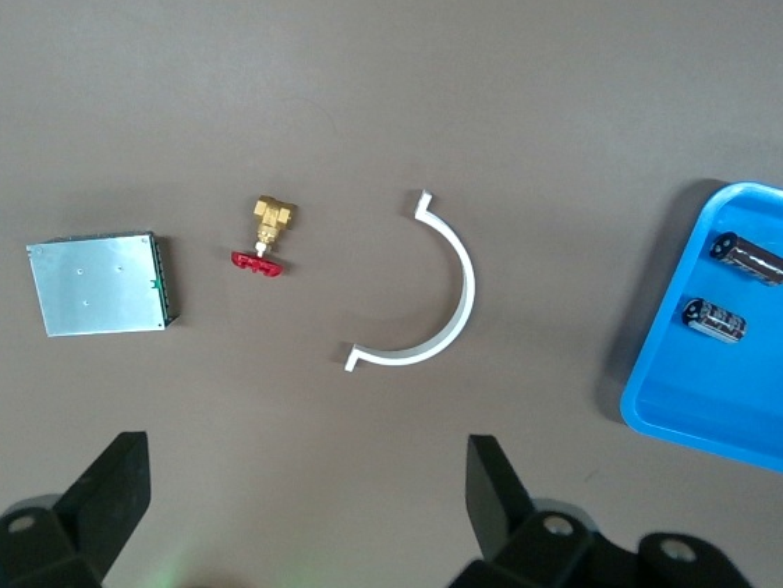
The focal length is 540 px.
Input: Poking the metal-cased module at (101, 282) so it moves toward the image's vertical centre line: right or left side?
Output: Left
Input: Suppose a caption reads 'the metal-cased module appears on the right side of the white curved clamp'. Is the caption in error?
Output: Yes
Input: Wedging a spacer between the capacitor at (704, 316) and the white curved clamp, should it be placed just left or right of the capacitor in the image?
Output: Left
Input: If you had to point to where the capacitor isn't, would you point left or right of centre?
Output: Left
